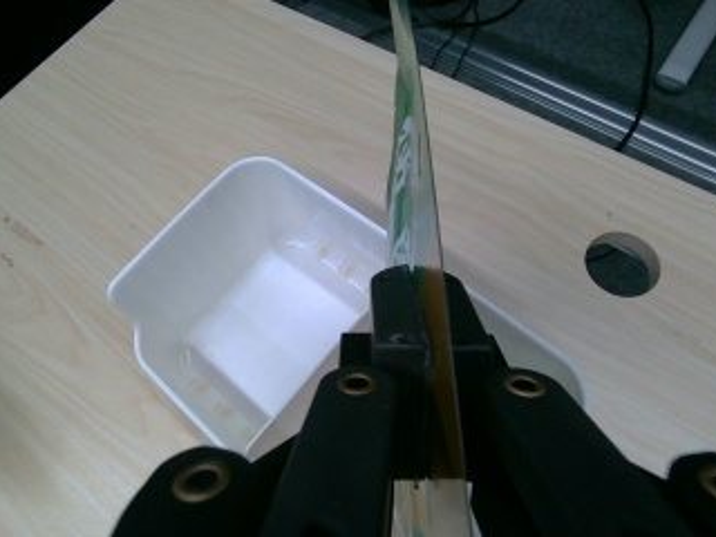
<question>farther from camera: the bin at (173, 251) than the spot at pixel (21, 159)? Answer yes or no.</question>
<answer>no</answer>
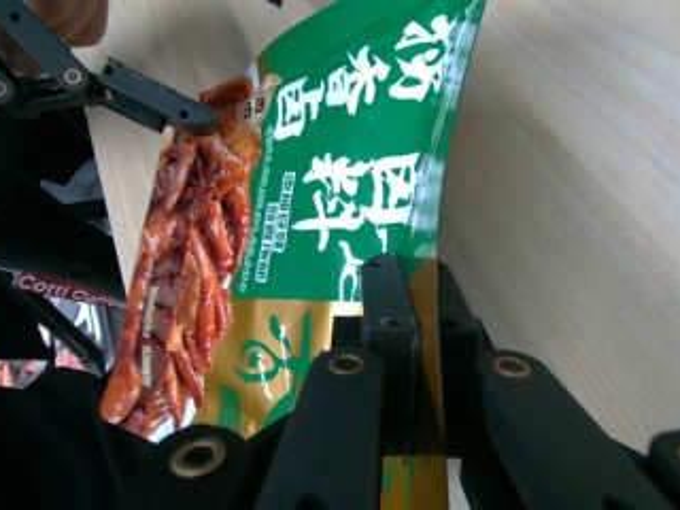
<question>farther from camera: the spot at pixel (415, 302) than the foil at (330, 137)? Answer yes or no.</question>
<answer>no</answer>
